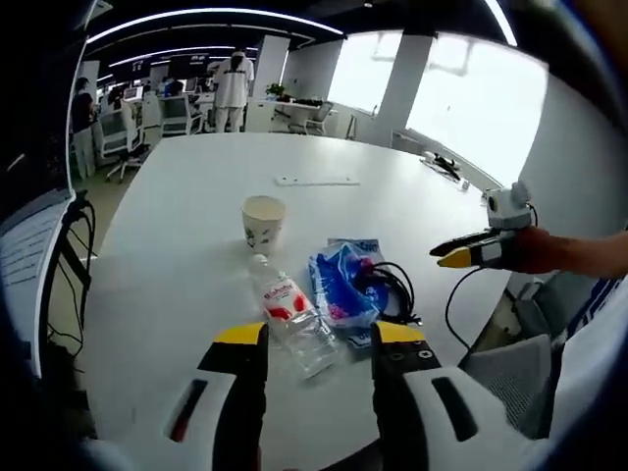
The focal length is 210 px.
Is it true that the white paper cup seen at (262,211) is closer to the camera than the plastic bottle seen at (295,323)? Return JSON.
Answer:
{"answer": "no"}
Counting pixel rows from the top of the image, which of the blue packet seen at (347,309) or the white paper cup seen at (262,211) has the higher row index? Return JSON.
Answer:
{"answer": "the blue packet"}
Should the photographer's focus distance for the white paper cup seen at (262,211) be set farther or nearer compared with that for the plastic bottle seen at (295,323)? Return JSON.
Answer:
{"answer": "farther"}
